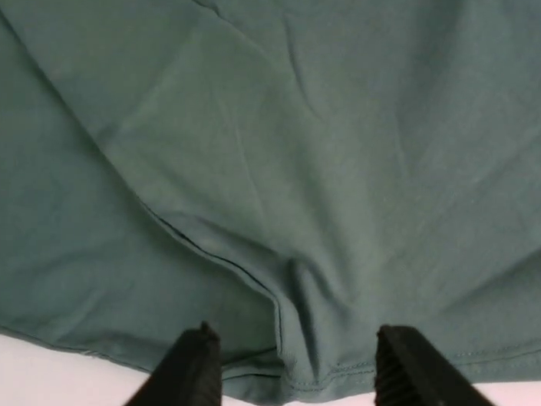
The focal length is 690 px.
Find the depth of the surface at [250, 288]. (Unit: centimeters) 28.7 cm.
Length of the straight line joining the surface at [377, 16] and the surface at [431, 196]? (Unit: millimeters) 80 mm.
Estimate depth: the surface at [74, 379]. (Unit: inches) 11.8 in.
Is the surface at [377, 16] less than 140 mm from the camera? Nope.
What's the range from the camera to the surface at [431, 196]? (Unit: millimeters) 287 mm.
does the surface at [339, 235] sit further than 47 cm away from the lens Nope.
